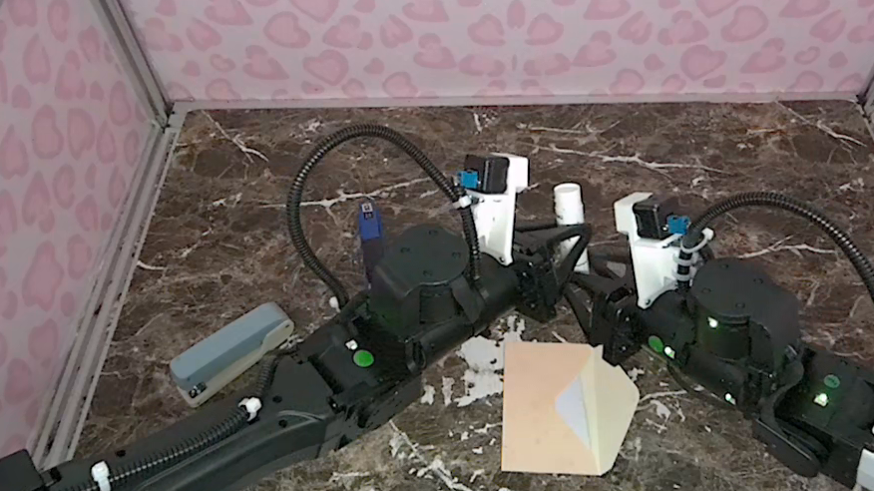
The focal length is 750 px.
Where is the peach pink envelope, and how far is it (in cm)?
(565, 412), 90.2 cm
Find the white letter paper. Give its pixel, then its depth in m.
(569, 402), 0.902 m
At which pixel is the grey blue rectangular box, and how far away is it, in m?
(199, 371), 0.877 m
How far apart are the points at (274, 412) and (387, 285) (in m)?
0.113
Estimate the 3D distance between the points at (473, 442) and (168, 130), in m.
0.733
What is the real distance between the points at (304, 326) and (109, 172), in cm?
42.4
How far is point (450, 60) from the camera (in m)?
1.207
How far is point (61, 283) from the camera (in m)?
1.009
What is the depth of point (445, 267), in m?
0.540
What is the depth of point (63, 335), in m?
1.014
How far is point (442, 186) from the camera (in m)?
0.610
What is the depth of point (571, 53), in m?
1.203
